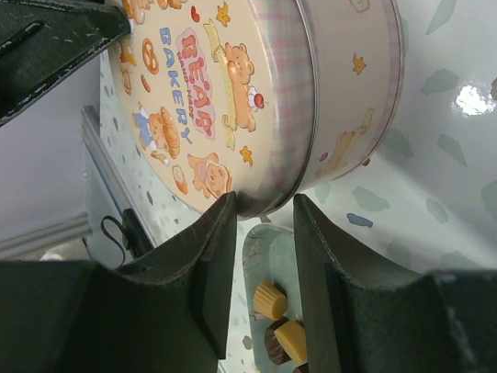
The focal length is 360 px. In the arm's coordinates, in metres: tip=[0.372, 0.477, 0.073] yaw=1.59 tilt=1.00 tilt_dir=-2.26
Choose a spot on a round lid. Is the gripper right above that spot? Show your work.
Round lid: at (197, 69)
Where the gripper would land: (265, 201)
Gap right in the image ~ -0.019 m
Gap up in the image ~ 0.052 m
Image right, in the arm's axes = (cos(yaw), sin(yaw)) = (cos(1.59), sin(1.59)) = (-0.019, 1.000)
Image up, in the arm's axes = (-sin(yaw), cos(yaw)) = (-1.000, -0.019)
Move = gap right * image right + gap up * image up = -0.019 * (-0.019, 1.000) + 0.052 * (-1.000, -0.019) = (-0.052, -0.020) m
New position = tip + move = (0.372, 0.477) + (-0.052, -0.020) = (0.320, 0.457) m
Length of the move = sqrt((-0.052)**2 + (-0.020)**2) = 0.056 m
Lined up (within 0.02 m)? 0.056 >= 0.02, so no
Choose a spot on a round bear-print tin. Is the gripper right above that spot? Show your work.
Round bear-print tin: at (256, 67)
Where the gripper would land: (265, 201)
Gap right in the image ~ 0.015 m (measured in the arm's xy plane; from this camera angle, the point appears left of the landing spot)
Gap up in the image ~ 0.055 m
Image right, in the arm's axes = (cos(yaw), sin(yaw)) = (cos(1.59), sin(1.59)) = (-0.019, 1.000)
Image up, in the arm's axes = (-sin(yaw), cos(yaw)) = (-1.000, -0.019)
Move = gap right * image right + gap up * image up = 0.015 * (-0.019, 1.000) + 0.055 * (-1.000, -0.019) = (-0.055, 0.014) m
New position = tip + move = (0.372, 0.477) + (-0.055, 0.014) = (0.317, 0.491) m
Length of the move = sqrt((-0.055)**2 + 0.014**2) = 0.057 m
Lined up (within 0.02 m)? 0.057 >= 0.02, so no
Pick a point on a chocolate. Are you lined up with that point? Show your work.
Chocolate: at (276, 355)
Where the gripper would land: (265, 201)
Gap right in the image ~ -0.044 m (measured in the arm's xy plane; from this camera angle, the point appears right of the landing spot)
Gap up in the image ~ -0.147 m
Image right, in the arm's axes = (cos(yaw), sin(yaw)) = (cos(1.59), sin(1.59)) = (-0.019, 1.000)
Image up, in the arm's axes = (-sin(yaw), cos(yaw)) = (-1.000, -0.019)
Move = gap right * image right + gap up * image up = -0.044 * (-0.019, 1.000) + (-0.147) * (-1.000, -0.019) = (0.148, -0.041) m
New position = tip + move = (0.372, 0.477) + (0.148, -0.041) = (0.520, 0.436) m
Length of the move = sqrt(0.148**2 + (-0.041)**2) = 0.154 m
Lined up (within 0.02 m)? 0.154 >= 0.02, so no
